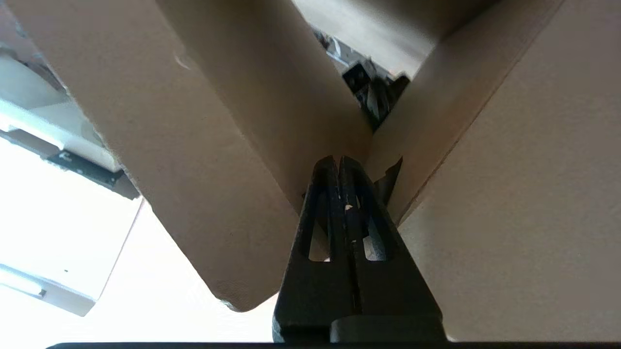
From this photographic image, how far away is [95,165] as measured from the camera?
3.795 feet

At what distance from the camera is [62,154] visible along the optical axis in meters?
1.12

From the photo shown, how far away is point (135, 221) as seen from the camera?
1.80 metres

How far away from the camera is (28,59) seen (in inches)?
56.08

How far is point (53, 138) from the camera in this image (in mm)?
1120
